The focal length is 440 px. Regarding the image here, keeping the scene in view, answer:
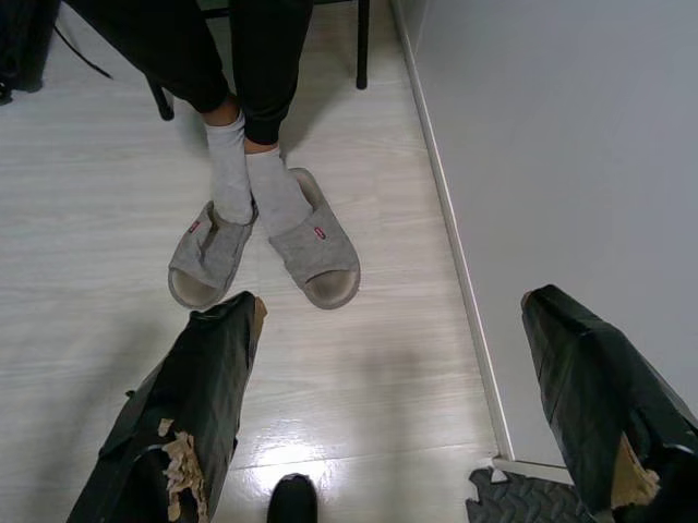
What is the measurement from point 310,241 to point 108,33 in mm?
387

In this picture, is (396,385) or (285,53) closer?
(285,53)

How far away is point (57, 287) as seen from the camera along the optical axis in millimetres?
738

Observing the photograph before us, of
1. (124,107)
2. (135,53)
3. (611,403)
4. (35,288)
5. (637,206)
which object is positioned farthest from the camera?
(124,107)

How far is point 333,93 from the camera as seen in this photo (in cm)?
90.6

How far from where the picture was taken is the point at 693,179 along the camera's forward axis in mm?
298

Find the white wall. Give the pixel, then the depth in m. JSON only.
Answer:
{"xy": [567, 141], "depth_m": 0.423}

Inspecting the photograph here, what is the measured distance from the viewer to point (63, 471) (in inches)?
25.13

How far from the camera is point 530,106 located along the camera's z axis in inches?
18.79

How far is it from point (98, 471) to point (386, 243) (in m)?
0.733

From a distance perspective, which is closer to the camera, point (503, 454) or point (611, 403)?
point (611, 403)

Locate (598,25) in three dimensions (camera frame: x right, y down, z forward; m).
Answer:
(0.208, -0.192, 0.366)

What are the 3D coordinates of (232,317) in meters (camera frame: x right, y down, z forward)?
(-0.023, 0.012, 0.092)

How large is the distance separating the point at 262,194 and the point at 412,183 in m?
0.280

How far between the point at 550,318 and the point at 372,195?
29.12 inches

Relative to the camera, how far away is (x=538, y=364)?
0.321ft

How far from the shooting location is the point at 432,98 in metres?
0.766

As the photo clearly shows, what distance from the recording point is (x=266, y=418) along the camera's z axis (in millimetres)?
670
